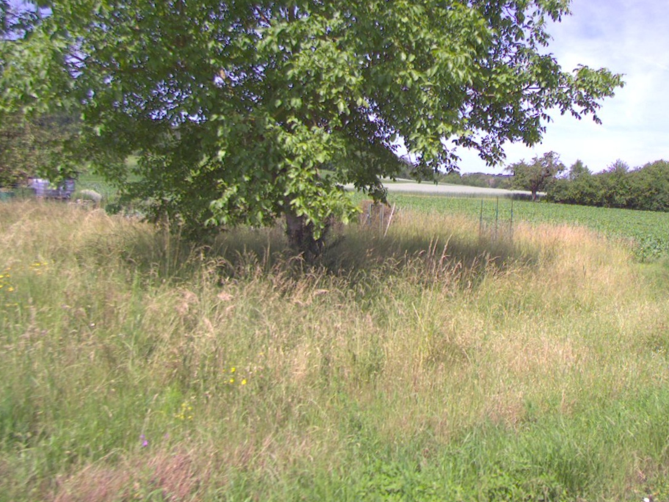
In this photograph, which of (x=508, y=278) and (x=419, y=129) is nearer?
(x=419, y=129)

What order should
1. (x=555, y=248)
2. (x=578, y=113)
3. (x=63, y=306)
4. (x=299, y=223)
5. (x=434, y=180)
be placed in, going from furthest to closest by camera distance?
(x=555, y=248)
(x=434, y=180)
(x=299, y=223)
(x=578, y=113)
(x=63, y=306)

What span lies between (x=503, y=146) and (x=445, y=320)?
270 inches

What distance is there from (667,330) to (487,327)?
324cm

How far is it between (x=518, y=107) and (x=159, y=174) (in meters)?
6.95

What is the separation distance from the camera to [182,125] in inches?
477

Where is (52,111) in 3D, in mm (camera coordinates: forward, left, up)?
(7649, 3398, 1636)

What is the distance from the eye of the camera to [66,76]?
7733mm

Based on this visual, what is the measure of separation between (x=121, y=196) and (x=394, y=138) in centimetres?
641

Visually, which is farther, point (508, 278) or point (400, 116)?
point (508, 278)

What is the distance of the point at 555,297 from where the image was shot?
31.5 ft

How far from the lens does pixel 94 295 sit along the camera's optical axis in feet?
24.6

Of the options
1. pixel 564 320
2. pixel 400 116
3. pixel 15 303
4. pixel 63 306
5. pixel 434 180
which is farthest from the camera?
pixel 434 180

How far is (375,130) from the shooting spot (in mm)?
11365

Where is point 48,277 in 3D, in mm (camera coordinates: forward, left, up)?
(6792, 3044, -272)

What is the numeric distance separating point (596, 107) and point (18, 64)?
27.2 ft

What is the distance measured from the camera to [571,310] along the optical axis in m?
9.31

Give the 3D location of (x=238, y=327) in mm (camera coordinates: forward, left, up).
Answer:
(6456, 980, -767)

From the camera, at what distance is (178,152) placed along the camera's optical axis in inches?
469

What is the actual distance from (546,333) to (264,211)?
401cm

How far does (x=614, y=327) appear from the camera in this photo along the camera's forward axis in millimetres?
8045

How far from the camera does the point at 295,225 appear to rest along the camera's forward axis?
37.9 feet

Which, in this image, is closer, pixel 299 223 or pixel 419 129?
pixel 419 129
